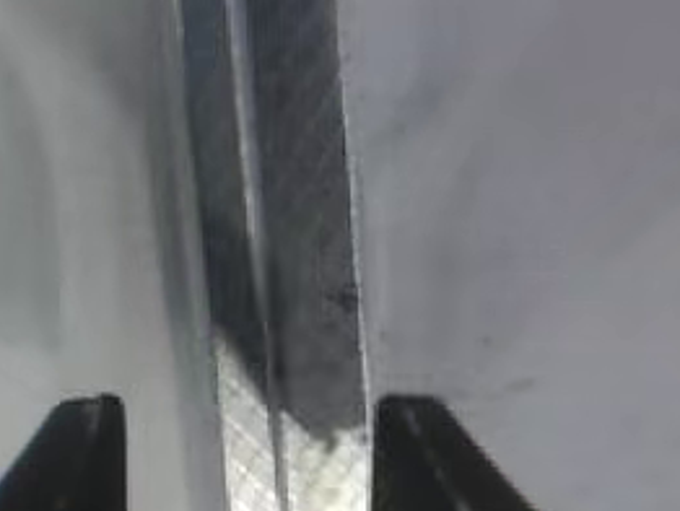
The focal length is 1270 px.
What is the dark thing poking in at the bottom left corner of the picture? A gripper finger
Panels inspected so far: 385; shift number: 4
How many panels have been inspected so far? 385 panels
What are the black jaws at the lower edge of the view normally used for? Gripping and holding objects
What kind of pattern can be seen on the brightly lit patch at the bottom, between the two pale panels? It has a faint crisscross pattern of thin diagonal lines.
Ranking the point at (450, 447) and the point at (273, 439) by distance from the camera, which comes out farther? The point at (273, 439).
